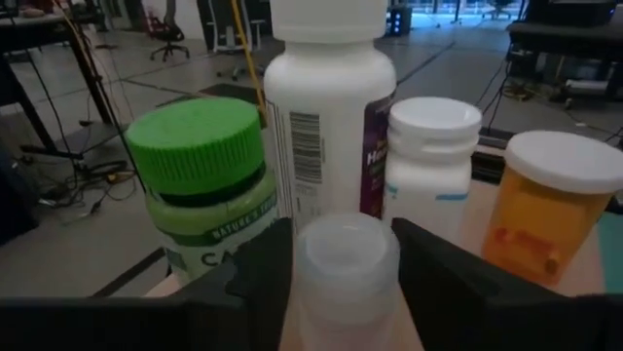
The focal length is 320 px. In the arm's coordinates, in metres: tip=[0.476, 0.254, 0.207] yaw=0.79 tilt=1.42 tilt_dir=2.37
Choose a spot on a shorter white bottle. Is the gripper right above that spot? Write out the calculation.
Shorter white bottle: at (434, 160)
Spot straight below the gripper: (343, 233)
Offset right in the picture ≈ 0.043 m
Offset up in the picture ≈ 0.034 m
Picture right, in the arm's axes = (cos(yaw), sin(yaw)) = (cos(0.79), sin(0.79)) = (0.704, 0.710)
Picture up, in the arm's axes = (-sin(yaw), cos(yaw)) = (-0.710, 0.704)
Move = offset right × picture right + offset up × picture up = 0.043 × (0.704, 0.710) + 0.034 × (-0.710, 0.704) = (0.006, 0.054) m
Goal = tip + move = (0.476, 0.254) + (0.006, 0.054) = (0.482, 0.308) m
Length of the move = √(0.006² + 0.054²) = 0.054 m
Lined up (within 0.02 m)? 0.054 ≥ 0.02, so no
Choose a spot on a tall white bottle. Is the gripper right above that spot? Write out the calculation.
Tall white bottle: at (326, 127)
Spot straight below the gripper: (343, 233)
Offset right in the picture ≈ -0.003 m
Offset up in the picture ≈ 0.043 m
Picture right, in the arm's axes = (cos(yaw), sin(yaw)) = (cos(0.79), sin(0.79)) = (0.704, 0.710)
Picture up, in the arm's axes = (-sin(yaw), cos(yaw)) = (-0.710, 0.704)
Move = offset right × picture right + offset up × picture up = -0.003 × (0.704, 0.710) + 0.043 × (-0.710, 0.704) = (-0.033, 0.028) m
Goal = tip + move = (0.476, 0.254) + (-0.033, 0.028) = (0.443, 0.282) m
Length of the move = √((-0.033)² + 0.028²) = 0.043 m
Lined up (within 0.02 m)? 0.043 ≥ 0.02, so no
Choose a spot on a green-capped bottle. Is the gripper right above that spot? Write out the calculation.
Green-capped bottle: at (203, 185)
Spot straight below the gripper: (343, 233)
Offset right in the picture ≈ -0.043 m
Offset up in the picture ≈ -0.002 m
Picture right, in the arm's axes = (cos(yaw), sin(yaw)) = (cos(0.79), sin(0.79)) = (0.704, 0.710)
Picture up, in the arm's axes = (-sin(yaw), cos(yaw)) = (-0.710, 0.704)
Move = offset right × picture right + offset up × picture up = -0.043 × (0.704, 0.710) + (-0.002) × (-0.710, 0.704) = (-0.029, -0.032) m
Goal = tip + move = (0.476, 0.254) + (-0.029, -0.032) = (0.447, 0.222) m
Length of the move = √((-0.029)² + (-0.032)²) = 0.043 m
Lined up (within 0.02 m)? 0.043 ≥ 0.02, so no
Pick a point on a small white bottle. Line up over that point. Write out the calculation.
Small white bottle: at (347, 268)
Spot straight below the gripper: (343, 233)
Offset right in the picture ≈ 0.000 m
Offset up in the picture ≈ -0.020 m
Picture right, in the arm's axes = (cos(yaw), sin(yaw)) = (cos(0.79), sin(0.79)) = (0.704, 0.710)
Picture up, in the arm's axes = (-sin(yaw), cos(yaw)) = (-0.710, 0.704)
Move = offset right × picture right + offset up × picture up = 0.000 × (0.704, 0.710) + (-0.020) × (-0.710, 0.704) = (0.014, -0.014) m
Goal = tip + move = (0.476, 0.254) + (0.014, -0.014) = (0.490, 0.240) m
Length of the move = √(0.014² + (-0.014)²) = 0.01980 m
Lined up before the move (within 0.02 m)? 0.01980 < 0.02, so yes
